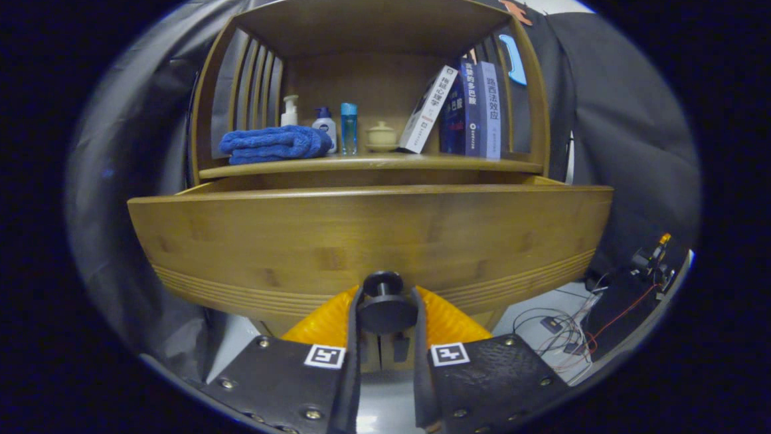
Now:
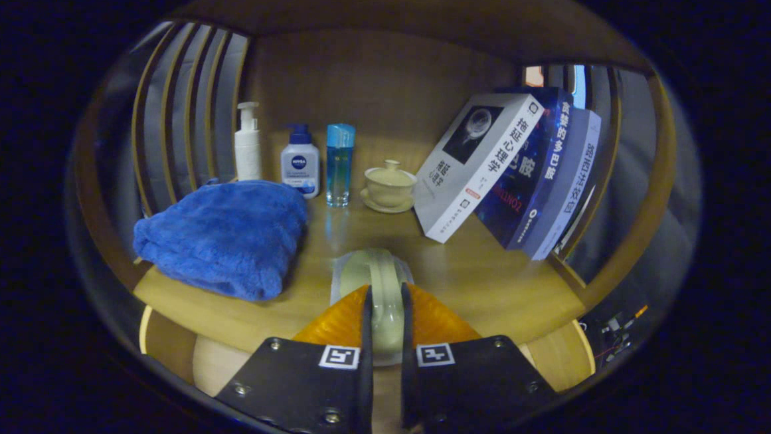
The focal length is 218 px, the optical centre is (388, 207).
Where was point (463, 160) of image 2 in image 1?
[420, 109]
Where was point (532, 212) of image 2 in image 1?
[472, 125]
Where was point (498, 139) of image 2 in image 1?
[432, 89]
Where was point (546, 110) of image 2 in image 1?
[458, 71]
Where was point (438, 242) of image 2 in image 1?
[415, 152]
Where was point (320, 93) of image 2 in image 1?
[333, 93]
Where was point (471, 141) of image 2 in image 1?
[424, 100]
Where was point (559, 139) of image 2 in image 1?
[470, 82]
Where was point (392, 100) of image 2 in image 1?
[378, 93]
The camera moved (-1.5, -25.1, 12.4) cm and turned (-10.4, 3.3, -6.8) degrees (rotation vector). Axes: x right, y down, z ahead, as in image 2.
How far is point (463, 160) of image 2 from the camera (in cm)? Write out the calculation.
In image 1: (420, 109)
Lens distortion: too large to triangulate
Depth ≈ 26.8 cm
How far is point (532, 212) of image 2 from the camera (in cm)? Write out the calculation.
In image 1: (472, 125)
Lens distortion: too large to triangulate
Depth ≈ 24.5 cm
